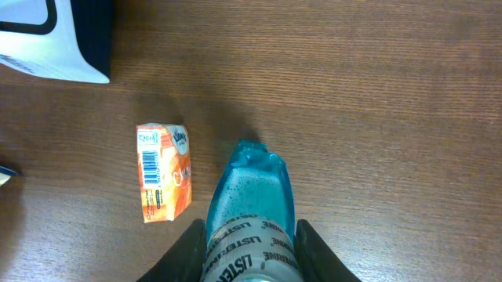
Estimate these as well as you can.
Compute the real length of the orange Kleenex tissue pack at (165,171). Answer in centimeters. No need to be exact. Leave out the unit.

7

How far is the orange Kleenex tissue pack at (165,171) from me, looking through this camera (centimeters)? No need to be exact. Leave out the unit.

19

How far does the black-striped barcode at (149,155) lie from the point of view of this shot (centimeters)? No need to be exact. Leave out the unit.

19

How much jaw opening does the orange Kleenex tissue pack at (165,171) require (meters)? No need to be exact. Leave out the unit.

0.04

